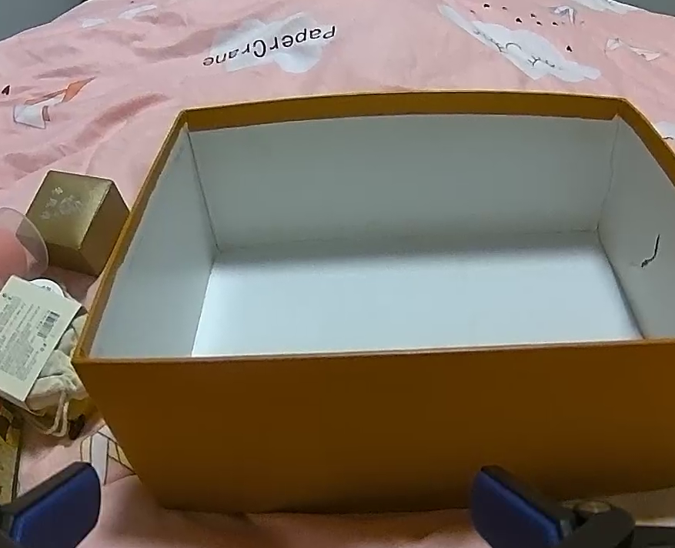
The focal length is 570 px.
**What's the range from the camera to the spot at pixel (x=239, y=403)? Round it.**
About 20 cm.

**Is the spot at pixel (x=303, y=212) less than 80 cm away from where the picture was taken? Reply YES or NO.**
YES.

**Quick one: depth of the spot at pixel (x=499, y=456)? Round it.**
About 23 cm.

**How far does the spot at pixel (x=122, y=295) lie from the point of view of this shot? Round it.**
About 24 cm.

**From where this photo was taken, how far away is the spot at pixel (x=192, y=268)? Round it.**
About 36 cm.

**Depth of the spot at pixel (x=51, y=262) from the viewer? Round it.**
About 37 cm.

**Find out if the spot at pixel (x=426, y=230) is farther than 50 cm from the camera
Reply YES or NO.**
NO.

